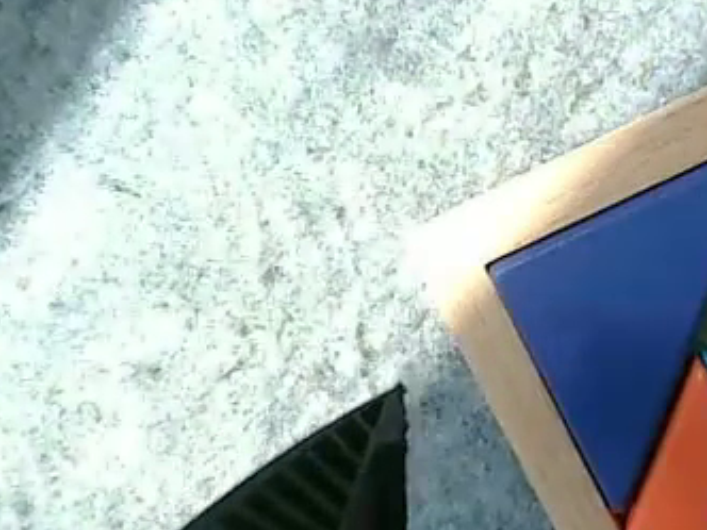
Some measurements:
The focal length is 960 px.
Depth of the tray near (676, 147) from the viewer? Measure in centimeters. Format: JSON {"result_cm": 14.4}
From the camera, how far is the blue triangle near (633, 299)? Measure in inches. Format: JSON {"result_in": 5.9}
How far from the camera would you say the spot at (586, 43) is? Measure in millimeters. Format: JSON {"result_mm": 150}
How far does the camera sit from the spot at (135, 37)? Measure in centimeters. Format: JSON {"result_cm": 16.9}
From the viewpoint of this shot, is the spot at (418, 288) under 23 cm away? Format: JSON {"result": true}
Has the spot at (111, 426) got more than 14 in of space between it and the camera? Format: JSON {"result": false}
